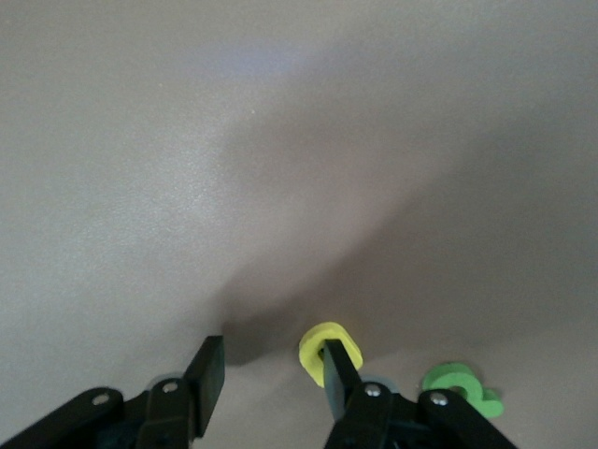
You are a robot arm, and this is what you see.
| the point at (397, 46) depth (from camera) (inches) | 5.4 |
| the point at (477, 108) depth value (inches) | 5.5 |
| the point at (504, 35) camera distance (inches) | 5.3 |
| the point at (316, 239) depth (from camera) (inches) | 6.0 |
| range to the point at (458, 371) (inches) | 6.2 |
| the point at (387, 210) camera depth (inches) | 5.9 |
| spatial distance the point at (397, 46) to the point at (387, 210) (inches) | 2.5 |
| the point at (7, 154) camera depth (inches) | 5.9 |
